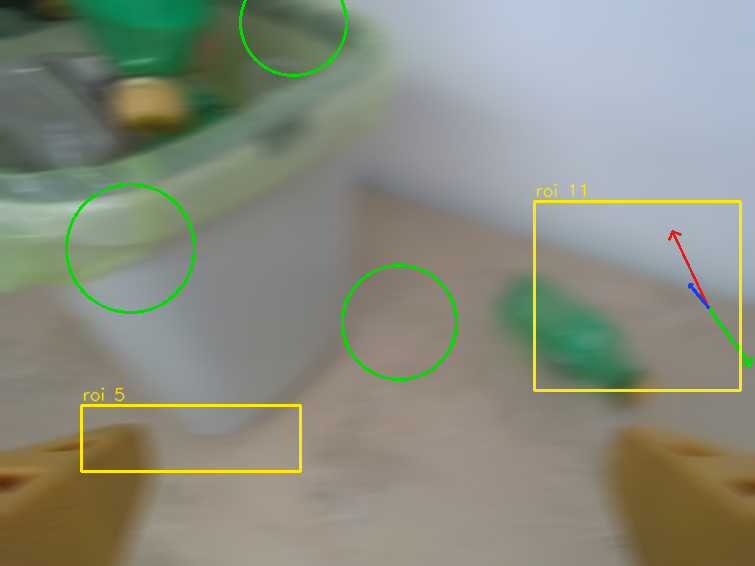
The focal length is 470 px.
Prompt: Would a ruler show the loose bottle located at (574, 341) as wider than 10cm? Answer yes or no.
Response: No

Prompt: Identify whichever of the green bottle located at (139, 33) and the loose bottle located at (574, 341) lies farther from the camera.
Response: The loose bottle

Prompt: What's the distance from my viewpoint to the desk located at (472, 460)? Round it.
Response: About 41cm

